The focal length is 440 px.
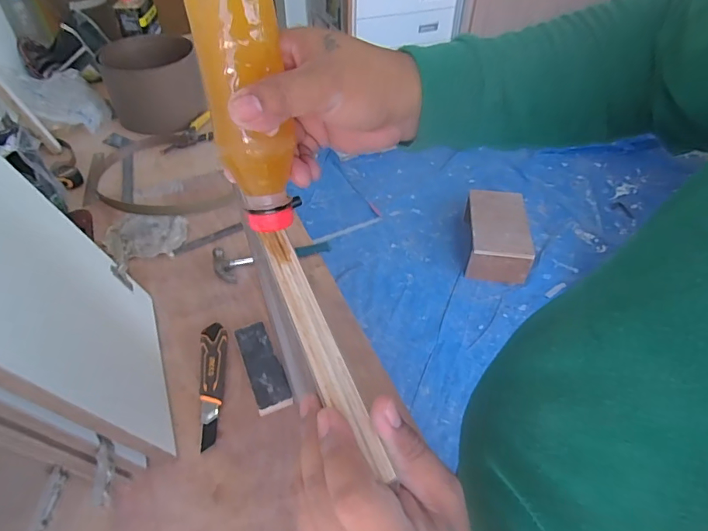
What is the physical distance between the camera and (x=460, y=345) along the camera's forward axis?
1.55 m

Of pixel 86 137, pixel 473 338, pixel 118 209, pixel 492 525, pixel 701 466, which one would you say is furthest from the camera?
pixel 473 338

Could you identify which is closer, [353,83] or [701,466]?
[701,466]

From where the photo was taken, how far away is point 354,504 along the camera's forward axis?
19.2cm

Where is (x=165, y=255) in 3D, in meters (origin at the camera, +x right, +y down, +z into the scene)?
(-0.411, -0.023, 0.970)

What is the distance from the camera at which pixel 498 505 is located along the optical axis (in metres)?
0.29

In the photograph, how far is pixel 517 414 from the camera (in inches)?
11.32

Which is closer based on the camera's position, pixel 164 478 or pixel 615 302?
pixel 615 302

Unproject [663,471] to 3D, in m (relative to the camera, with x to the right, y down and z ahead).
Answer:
(0.139, 0.092, 0.199)

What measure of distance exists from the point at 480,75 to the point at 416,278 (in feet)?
4.95

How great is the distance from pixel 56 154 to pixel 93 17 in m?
0.64

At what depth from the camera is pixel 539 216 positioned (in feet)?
6.70

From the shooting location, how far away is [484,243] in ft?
5.43

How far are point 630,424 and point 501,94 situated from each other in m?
0.22

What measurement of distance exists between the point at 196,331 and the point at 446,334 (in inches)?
38.72

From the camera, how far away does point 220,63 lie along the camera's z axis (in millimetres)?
252

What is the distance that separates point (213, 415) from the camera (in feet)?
2.31

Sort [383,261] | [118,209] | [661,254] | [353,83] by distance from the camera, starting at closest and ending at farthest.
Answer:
[661,254] → [353,83] → [118,209] → [383,261]

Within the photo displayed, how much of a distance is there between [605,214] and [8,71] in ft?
7.33

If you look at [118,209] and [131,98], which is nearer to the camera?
[118,209]

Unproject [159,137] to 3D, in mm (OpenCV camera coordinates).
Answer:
(-574, -377, 1312)

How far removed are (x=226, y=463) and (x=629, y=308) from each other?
62.0 cm

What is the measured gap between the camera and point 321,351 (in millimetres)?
263
